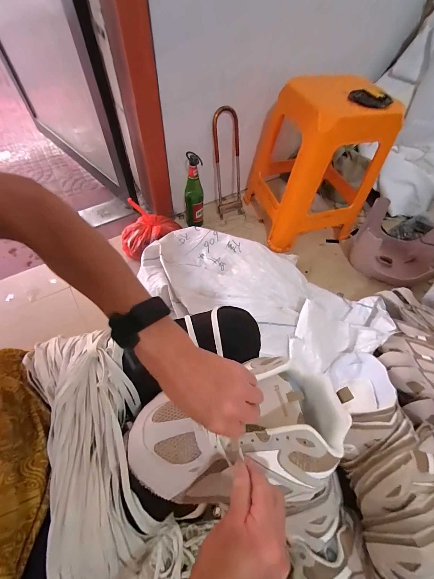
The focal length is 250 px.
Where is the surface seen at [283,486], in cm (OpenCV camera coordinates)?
(7.8, 23.1, 28.8)

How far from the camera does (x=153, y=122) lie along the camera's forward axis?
0.775 m

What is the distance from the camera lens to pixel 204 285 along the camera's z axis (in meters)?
0.747

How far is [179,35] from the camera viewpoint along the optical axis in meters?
0.393

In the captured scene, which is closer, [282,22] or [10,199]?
[10,199]

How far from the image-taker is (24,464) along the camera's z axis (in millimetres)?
280

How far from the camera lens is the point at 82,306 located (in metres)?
0.828

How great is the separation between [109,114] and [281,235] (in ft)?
2.260

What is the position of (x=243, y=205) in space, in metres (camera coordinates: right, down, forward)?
(0.116, -0.370, 1.090)

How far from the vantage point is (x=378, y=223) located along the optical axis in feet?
3.212

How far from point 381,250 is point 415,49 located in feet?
2.769

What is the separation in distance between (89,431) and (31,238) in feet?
0.784

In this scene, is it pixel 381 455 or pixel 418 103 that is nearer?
pixel 381 455

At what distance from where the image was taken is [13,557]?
23.7cm

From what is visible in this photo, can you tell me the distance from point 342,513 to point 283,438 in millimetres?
362

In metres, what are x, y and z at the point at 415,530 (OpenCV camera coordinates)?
(0.296, 0.359, 0.367)

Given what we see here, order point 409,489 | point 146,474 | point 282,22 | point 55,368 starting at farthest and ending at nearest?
point 282,22 > point 409,489 > point 55,368 > point 146,474

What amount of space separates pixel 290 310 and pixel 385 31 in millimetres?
1241

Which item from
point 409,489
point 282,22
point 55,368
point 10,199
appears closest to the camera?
point 10,199

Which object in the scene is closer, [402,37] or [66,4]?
[66,4]

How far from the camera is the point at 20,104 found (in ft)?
4.517

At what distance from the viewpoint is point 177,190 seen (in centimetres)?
112.8

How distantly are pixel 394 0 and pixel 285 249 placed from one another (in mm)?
975
